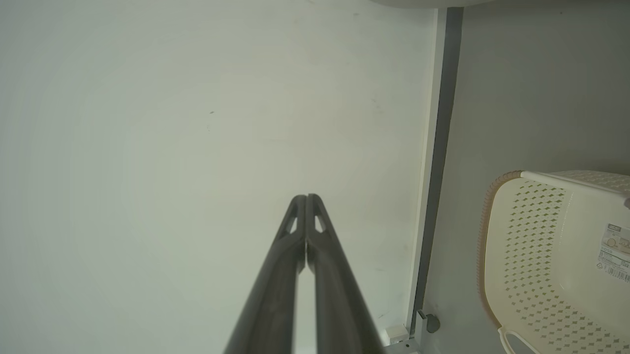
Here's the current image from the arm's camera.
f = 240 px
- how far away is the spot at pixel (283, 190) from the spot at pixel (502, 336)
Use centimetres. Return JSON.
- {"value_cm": 52.2}
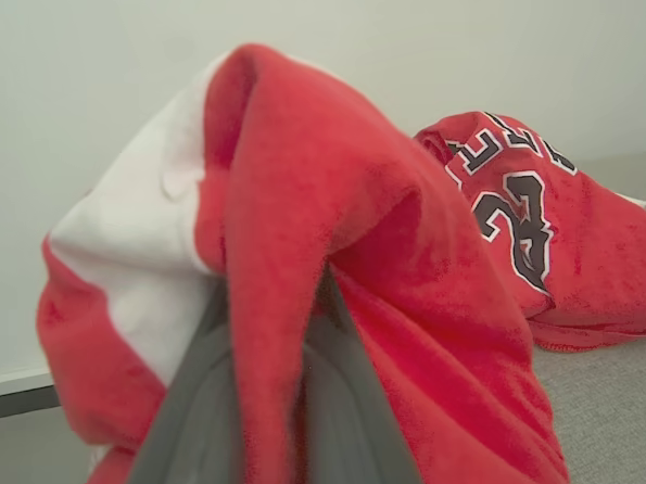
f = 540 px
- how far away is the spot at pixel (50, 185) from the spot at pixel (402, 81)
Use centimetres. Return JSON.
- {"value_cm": 44.9}
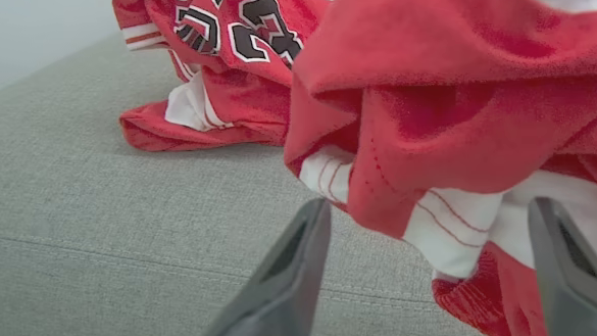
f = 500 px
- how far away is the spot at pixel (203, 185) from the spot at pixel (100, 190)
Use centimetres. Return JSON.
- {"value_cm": 6.9}
